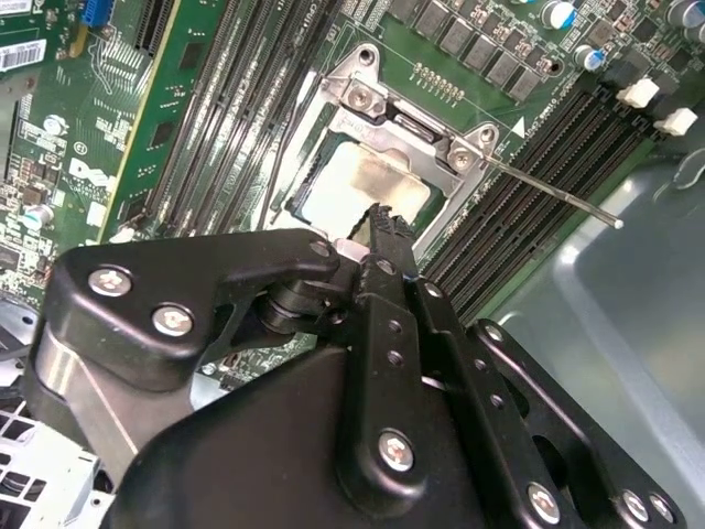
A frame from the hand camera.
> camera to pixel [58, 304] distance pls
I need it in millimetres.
The depth is 65 millimetres.
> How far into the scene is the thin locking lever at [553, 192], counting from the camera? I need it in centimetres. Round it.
The camera is 18 centimetres from the thin locking lever at [553, 192].
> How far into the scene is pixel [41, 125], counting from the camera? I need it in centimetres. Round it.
Somewhere near 17 centimetres.
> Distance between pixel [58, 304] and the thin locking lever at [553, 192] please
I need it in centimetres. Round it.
My estimate is 18 centimetres.
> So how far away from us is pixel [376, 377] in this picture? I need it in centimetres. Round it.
Roughly 7 centimetres from the viewpoint.
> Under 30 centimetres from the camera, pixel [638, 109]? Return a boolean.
true
